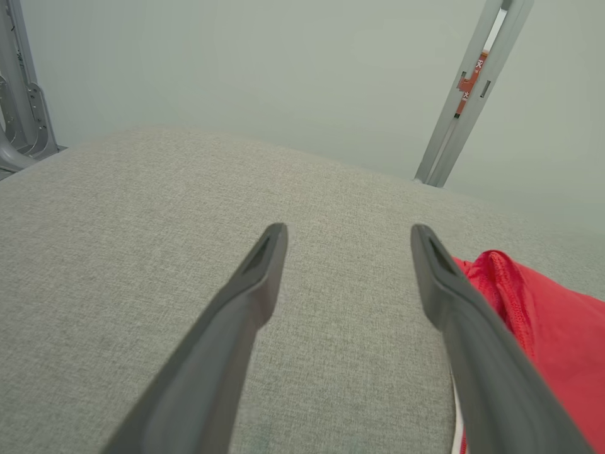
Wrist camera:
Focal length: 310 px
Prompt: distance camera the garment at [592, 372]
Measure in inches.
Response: 6.8 in.

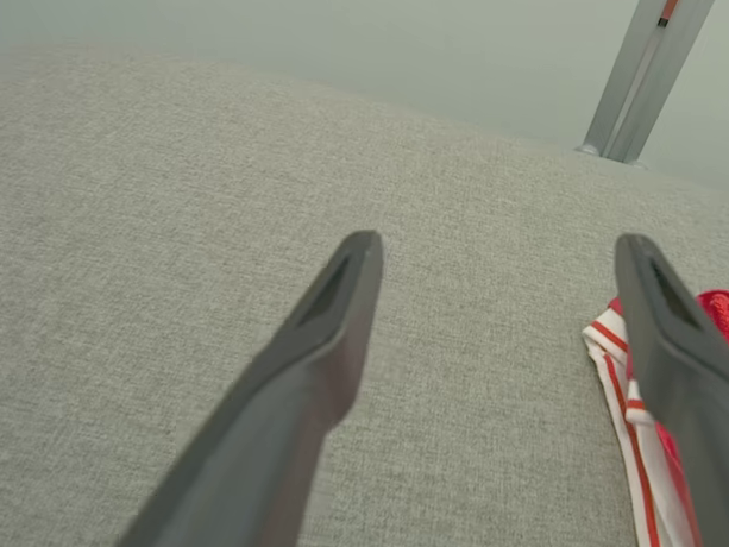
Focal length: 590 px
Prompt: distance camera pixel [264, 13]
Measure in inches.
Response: 27.9 in.

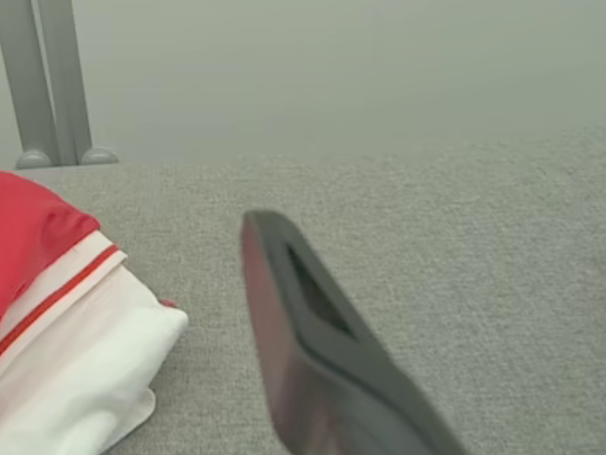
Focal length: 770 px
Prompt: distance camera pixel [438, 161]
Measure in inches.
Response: 17.9 in.

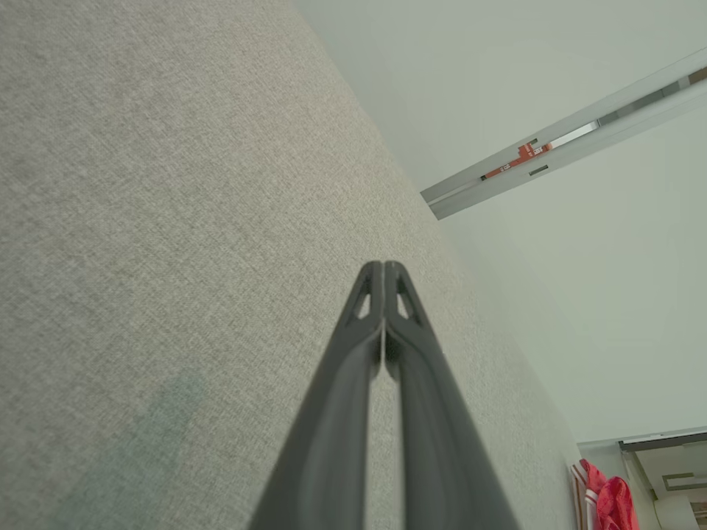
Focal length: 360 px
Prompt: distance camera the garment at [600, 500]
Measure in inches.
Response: 17.6 in.

